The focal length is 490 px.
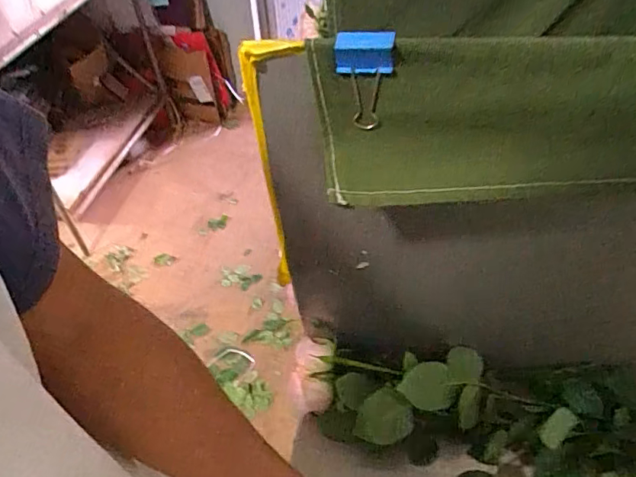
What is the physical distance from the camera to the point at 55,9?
1.209 metres

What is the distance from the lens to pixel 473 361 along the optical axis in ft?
1.586

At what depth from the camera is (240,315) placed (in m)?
1.514

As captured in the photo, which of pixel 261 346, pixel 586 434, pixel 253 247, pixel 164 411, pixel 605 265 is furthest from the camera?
pixel 253 247

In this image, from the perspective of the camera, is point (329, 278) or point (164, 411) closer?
point (164, 411)

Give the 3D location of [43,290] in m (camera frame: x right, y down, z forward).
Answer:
(-0.166, 0.032, 0.294)

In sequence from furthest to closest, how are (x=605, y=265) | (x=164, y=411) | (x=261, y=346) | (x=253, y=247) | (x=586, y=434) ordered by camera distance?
(x=253, y=247)
(x=261, y=346)
(x=586, y=434)
(x=605, y=265)
(x=164, y=411)

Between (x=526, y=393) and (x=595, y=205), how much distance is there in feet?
0.731

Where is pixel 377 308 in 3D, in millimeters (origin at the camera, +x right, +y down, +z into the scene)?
(57, 67, 466)

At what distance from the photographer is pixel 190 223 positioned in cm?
174.3

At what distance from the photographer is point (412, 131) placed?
31.2 centimetres

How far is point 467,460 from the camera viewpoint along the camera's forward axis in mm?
481

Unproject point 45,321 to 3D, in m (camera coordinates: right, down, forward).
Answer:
(-0.165, 0.051, 0.295)

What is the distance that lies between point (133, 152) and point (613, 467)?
1.822 meters

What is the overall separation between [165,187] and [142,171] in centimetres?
12.5

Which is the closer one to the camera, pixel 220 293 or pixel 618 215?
pixel 618 215

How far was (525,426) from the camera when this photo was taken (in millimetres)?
474

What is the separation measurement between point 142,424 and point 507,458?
1.149 ft

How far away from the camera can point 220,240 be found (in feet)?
5.495

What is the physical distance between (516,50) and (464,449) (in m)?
0.390

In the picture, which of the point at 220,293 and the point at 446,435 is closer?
the point at 446,435

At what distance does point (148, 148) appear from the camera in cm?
184.8

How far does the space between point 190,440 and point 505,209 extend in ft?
0.867
